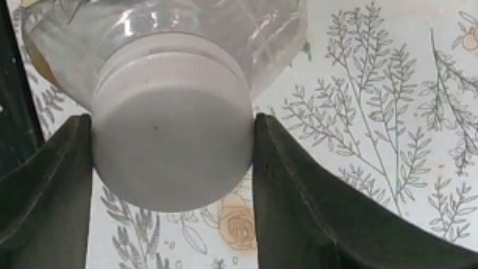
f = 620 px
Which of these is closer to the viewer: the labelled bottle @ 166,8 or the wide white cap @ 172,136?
the wide white cap
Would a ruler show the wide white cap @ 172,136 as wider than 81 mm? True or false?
false
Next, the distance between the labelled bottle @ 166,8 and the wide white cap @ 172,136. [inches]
1.9 in
